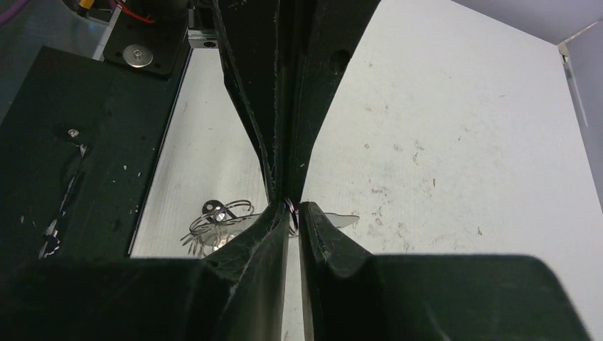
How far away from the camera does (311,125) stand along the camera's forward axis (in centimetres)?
12.6

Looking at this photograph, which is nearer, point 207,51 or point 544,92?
point 207,51

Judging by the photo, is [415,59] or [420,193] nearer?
[420,193]

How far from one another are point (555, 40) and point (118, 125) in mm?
891

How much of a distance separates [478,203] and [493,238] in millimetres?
51

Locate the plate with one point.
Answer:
(340, 220)

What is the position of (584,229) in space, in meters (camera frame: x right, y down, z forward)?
(0.461, 0.096, 0.493)

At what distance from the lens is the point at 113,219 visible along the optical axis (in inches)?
11.23

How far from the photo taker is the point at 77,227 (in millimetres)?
273

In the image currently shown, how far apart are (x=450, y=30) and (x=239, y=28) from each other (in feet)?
1.908

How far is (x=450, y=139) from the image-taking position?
1.517 feet

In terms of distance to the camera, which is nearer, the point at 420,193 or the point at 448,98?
the point at 420,193

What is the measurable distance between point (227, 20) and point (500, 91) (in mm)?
594

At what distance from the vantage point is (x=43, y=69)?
0.306 meters

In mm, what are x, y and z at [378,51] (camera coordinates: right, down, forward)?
(123, -183, 475)

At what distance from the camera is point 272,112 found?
120 mm

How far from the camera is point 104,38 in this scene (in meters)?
0.339

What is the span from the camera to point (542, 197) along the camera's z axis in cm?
48.6
